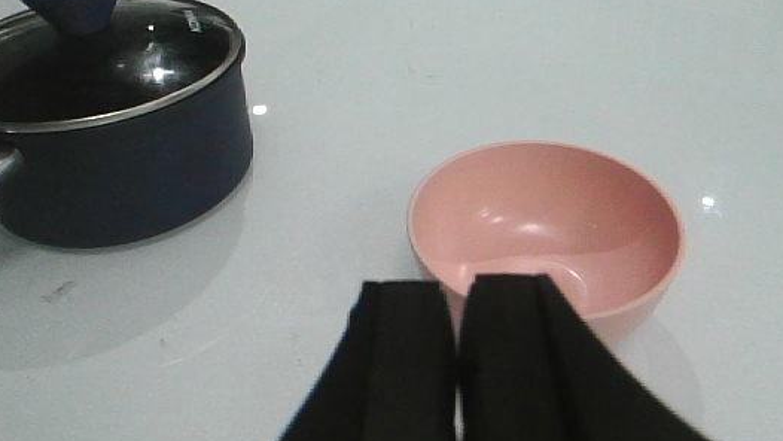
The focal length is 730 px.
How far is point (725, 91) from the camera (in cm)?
57.3
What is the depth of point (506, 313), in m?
0.10
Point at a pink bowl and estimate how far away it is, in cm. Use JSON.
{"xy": [547, 224], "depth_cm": 41.4}
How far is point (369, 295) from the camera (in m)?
0.10
